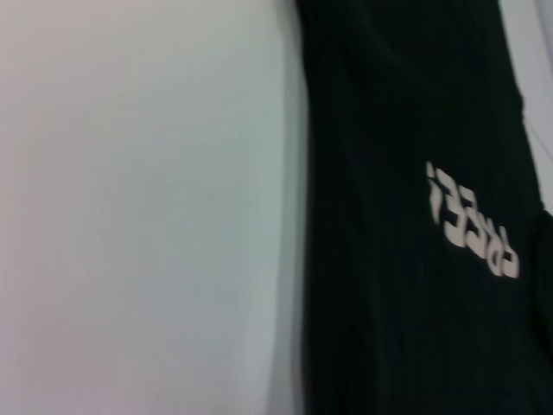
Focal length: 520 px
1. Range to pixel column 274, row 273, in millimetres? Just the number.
198
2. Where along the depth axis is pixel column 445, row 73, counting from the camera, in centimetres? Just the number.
44.1
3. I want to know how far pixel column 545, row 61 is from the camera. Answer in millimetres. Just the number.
1038
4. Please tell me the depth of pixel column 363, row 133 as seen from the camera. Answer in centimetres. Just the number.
27.7
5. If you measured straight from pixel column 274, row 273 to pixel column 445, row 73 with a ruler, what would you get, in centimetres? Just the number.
31.4
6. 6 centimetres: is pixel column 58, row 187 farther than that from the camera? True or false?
True.
